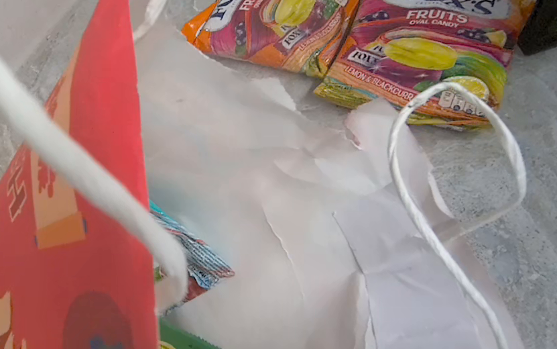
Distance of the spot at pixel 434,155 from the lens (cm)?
41.3 cm
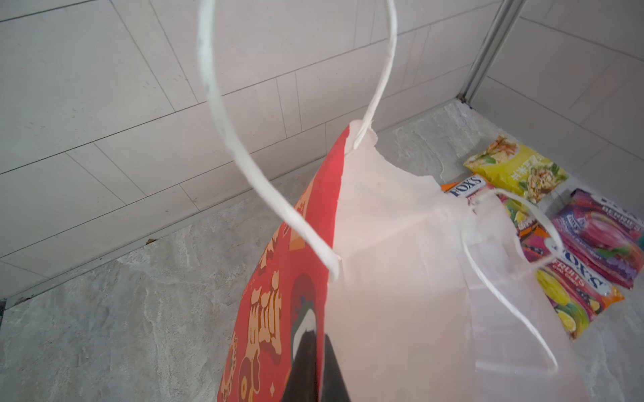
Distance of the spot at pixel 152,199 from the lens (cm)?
46.6 cm
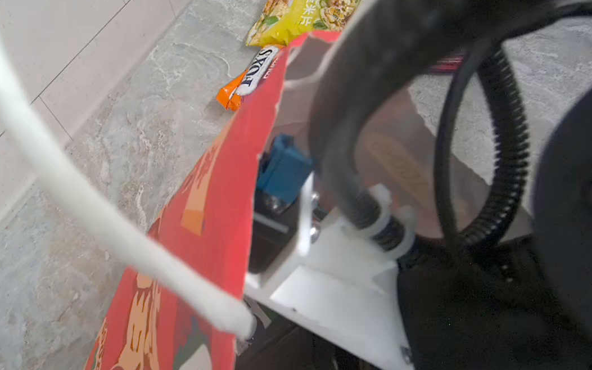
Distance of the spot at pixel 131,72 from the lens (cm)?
59.1 cm
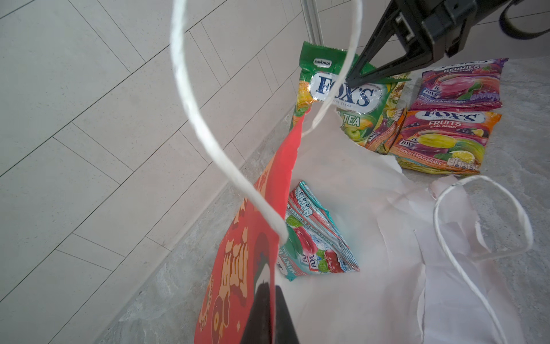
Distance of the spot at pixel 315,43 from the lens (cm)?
70.3 cm
